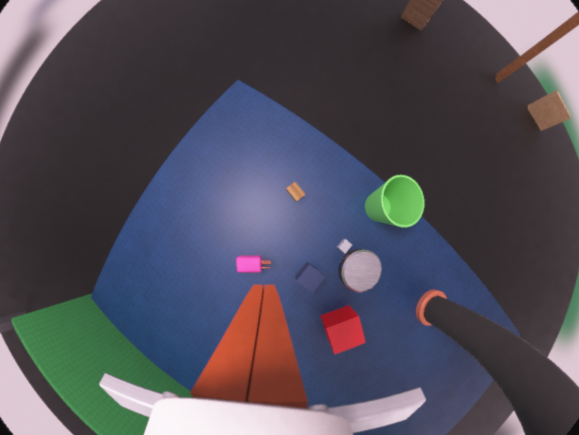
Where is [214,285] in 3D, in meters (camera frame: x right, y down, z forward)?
(-0.154, 0.141, 0.421)

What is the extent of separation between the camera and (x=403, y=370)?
1.391 feet

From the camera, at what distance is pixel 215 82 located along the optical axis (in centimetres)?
113.0

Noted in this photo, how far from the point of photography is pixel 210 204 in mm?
430

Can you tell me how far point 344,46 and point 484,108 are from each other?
1.359 meters

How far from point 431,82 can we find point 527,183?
1.412 meters

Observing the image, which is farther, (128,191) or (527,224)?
(527,224)

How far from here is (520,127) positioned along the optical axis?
1243 millimetres

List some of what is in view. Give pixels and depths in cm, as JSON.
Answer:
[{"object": "cup", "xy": [396, 202], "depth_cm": 41.5}, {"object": "cube", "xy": [309, 277], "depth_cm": 39.1}, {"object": "block", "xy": [295, 191], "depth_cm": 42.3}, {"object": "charger", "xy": [251, 263], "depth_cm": 39.3}, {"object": "can", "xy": [359, 270], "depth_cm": 39.9}]

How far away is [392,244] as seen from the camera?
0.440 meters

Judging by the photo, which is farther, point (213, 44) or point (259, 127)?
point (213, 44)

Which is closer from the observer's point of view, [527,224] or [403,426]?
[403,426]

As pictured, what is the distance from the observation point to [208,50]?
1.144m

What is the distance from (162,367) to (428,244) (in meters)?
0.724

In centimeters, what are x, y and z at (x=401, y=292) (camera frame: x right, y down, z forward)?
(25.3, 17.0, 43.5)

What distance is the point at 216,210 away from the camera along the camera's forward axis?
43.0 cm

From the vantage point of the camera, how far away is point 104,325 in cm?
37.3

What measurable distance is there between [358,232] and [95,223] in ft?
5.099
